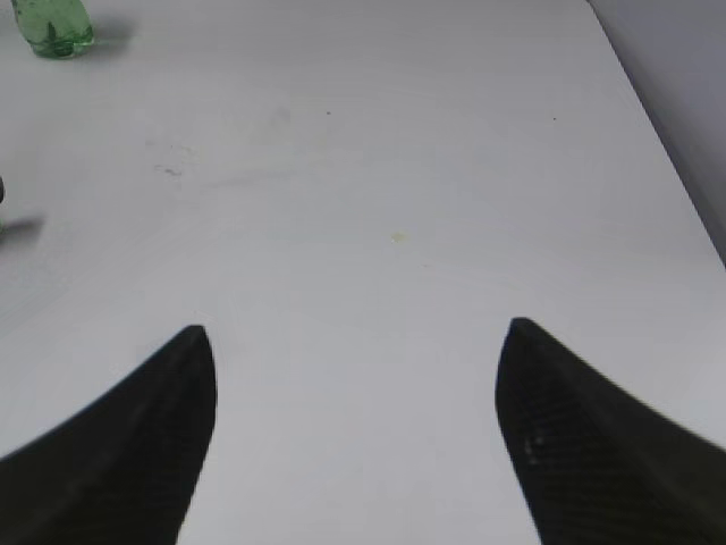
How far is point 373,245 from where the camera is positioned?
39.4 cm

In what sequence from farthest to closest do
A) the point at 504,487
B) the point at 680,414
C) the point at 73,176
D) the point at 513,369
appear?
the point at 73,176
the point at 680,414
the point at 504,487
the point at 513,369

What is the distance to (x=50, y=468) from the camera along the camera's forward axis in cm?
7.0

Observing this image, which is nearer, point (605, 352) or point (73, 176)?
point (605, 352)

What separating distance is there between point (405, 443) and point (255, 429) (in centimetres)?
8.4

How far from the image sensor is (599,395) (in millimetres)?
88

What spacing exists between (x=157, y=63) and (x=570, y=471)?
523mm

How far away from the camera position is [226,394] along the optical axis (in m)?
0.324

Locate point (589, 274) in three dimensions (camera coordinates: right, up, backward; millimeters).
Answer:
(154, -15, -386)

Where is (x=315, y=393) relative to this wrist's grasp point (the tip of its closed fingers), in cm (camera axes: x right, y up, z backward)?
(-2.8, -5.7, -20.5)

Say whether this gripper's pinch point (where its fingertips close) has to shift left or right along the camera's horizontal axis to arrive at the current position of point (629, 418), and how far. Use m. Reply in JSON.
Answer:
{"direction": "right", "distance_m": 0.040}

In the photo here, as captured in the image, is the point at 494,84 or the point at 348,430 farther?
the point at 494,84

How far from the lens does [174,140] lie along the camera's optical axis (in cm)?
45.1

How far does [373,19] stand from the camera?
0.570 meters

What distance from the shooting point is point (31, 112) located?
1.525ft

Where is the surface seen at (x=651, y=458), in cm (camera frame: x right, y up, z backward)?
(3.6, -2.6, -7.1)

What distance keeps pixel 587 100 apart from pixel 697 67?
9.2 centimetres

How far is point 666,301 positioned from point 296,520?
273 mm

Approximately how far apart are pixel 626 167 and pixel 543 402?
1.334 ft

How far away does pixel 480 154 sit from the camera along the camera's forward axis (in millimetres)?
454

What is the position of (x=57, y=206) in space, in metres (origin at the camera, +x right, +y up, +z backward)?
(-0.223, 0.033, -0.405)

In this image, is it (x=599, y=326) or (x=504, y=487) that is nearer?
(x=504, y=487)

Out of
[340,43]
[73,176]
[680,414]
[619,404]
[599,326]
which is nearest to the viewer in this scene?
[619,404]

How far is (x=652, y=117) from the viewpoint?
539mm

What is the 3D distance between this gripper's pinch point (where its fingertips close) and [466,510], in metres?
0.209

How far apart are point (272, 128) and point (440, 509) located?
0.316 meters

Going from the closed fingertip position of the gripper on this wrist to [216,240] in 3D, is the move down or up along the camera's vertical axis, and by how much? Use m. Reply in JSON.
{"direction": "up", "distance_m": 0.034}
